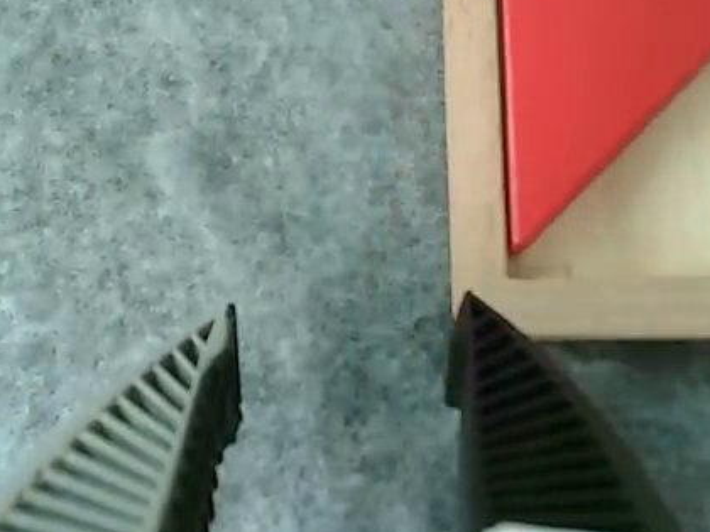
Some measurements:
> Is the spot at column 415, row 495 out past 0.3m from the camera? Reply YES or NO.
NO.
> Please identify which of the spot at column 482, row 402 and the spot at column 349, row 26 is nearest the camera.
The spot at column 482, row 402.
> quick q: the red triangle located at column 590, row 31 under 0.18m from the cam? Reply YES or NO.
YES.
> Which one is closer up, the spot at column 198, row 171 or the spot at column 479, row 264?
The spot at column 479, row 264.
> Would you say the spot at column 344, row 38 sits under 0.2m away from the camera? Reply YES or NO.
YES.
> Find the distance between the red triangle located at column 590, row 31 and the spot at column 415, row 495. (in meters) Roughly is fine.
0.09m.
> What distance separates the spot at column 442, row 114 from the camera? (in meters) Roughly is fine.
0.15m.
